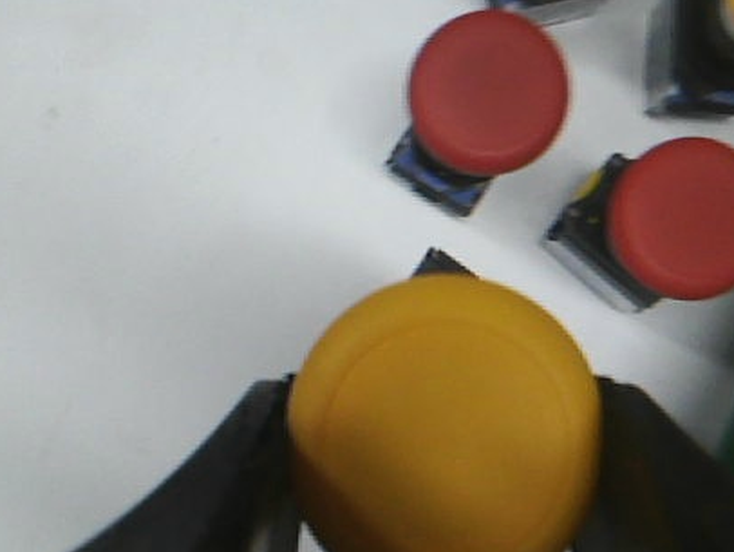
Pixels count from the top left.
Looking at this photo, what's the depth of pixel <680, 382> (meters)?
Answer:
0.274
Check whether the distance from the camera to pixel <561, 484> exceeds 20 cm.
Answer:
No.
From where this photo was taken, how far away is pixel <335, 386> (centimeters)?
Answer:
11.3
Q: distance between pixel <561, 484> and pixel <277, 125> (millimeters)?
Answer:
188
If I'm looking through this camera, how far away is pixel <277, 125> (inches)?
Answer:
10.8
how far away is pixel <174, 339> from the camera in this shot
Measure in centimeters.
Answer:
27.2
